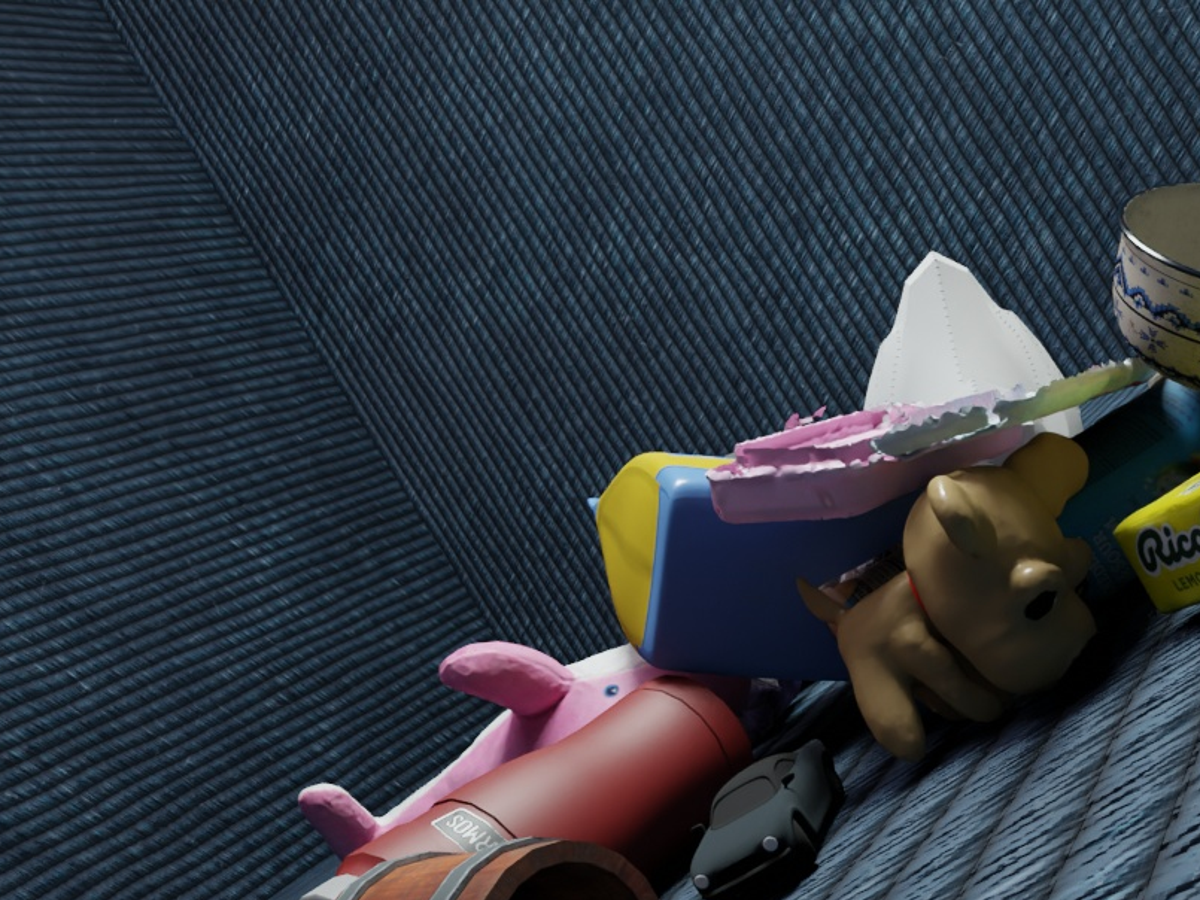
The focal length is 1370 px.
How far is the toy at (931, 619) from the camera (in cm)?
51.4
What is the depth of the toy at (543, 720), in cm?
74.4
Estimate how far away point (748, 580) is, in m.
0.687
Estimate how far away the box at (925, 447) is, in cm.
59.3
